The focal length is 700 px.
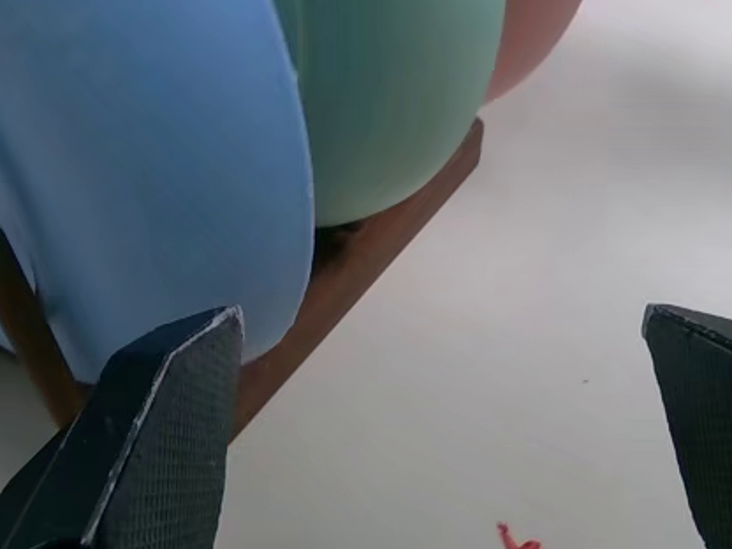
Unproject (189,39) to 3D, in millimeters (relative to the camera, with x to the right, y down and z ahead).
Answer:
(-24, -32, 94)

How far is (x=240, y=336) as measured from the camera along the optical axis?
0.100 m

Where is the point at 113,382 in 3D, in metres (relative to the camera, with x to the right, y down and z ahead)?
(-0.026, 0.011, 0.074)

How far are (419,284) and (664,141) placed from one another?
5.82 inches

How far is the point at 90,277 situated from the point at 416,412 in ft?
0.355

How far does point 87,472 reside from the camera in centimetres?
6.2

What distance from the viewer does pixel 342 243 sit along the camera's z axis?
9.21 inches

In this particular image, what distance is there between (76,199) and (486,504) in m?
0.130

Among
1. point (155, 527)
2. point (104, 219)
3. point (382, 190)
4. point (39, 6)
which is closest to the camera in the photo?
point (155, 527)

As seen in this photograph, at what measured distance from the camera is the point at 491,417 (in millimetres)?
205

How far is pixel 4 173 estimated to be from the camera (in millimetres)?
112

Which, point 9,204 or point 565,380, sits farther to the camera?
point 565,380

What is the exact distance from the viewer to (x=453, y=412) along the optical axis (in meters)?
0.206

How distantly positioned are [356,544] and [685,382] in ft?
0.366

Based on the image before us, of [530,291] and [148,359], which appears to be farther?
[530,291]

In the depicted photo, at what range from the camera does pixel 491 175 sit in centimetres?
29.0

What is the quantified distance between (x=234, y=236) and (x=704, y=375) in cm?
7.4

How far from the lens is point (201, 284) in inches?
4.92

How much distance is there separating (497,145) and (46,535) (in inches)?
10.78

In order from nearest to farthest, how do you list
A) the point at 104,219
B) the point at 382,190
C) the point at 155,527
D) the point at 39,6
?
the point at 155,527 → the point at 39,6 → the point at 104,219 → the point at 382,190

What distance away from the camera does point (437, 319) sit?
23.3 cm

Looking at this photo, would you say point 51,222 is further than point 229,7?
Yes

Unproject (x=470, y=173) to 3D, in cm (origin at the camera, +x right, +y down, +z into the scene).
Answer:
(4.4, -4.2, 28.9)
